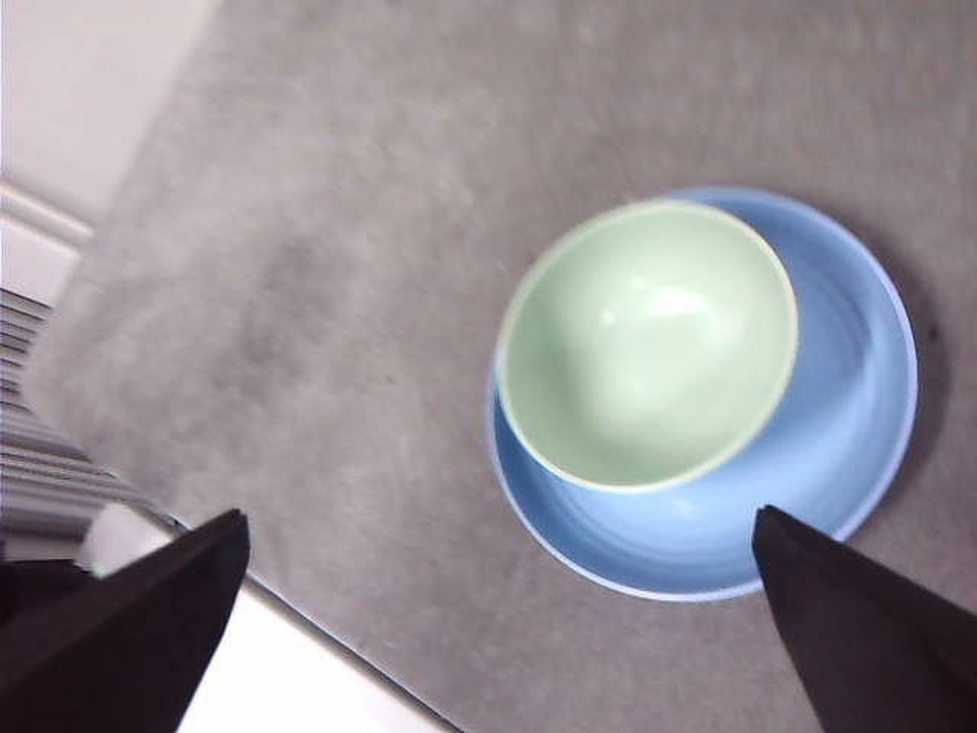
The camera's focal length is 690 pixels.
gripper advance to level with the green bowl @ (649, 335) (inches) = 9.5
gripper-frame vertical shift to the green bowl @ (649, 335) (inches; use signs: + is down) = 1.8
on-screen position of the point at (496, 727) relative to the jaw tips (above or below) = below
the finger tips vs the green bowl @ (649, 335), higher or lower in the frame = lower
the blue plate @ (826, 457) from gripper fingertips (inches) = 9.1
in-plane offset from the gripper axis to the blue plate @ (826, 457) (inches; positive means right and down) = [5.6, 3.0]
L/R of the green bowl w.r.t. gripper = right
